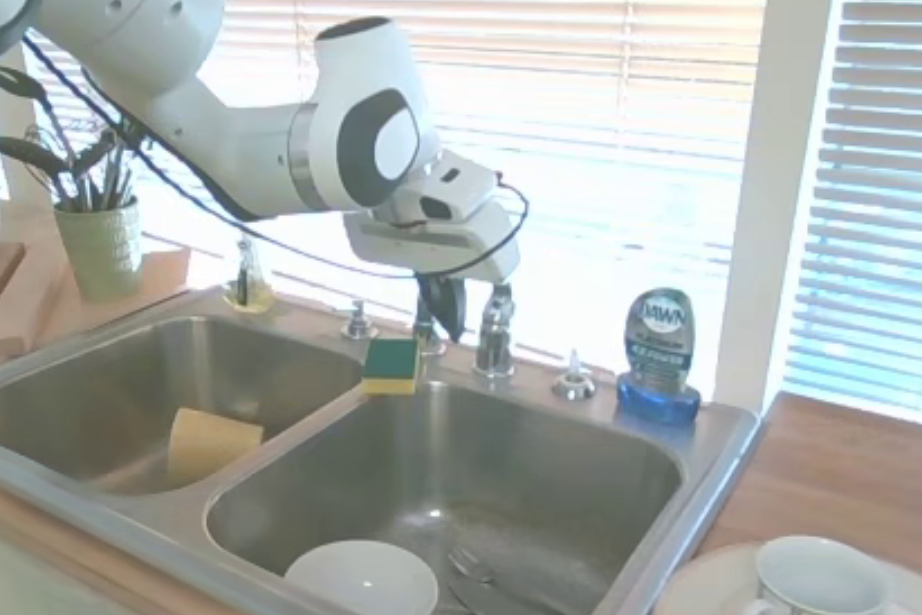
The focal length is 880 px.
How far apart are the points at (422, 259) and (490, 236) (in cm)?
9.6
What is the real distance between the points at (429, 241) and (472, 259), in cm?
5.2
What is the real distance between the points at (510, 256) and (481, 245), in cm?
3.8
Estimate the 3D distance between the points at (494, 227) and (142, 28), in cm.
38.3
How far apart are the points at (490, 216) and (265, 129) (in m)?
0.214
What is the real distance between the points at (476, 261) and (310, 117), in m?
0.212
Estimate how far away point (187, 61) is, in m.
0.539
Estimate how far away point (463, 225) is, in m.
0.788
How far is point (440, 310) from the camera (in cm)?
92.2
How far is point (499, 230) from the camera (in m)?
0.802
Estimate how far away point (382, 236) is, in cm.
89.0
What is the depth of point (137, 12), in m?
0.494
